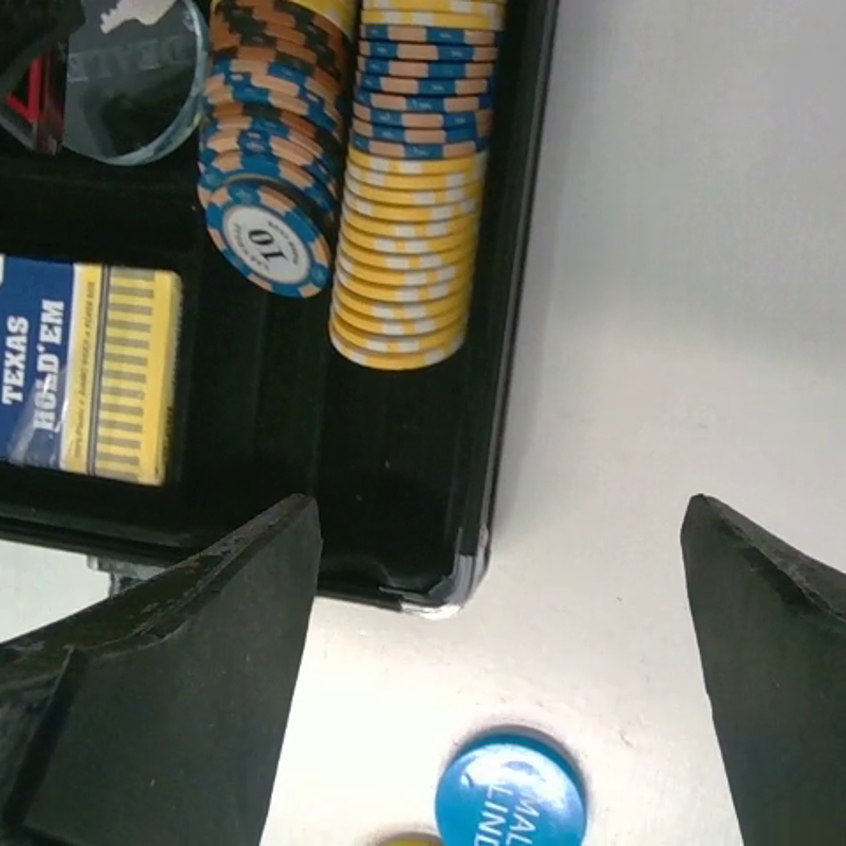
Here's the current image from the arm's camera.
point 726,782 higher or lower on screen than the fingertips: lower
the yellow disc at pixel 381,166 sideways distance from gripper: left: 3 centimeters
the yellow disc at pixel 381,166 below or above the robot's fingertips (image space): above
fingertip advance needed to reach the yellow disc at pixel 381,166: 10 centimeters
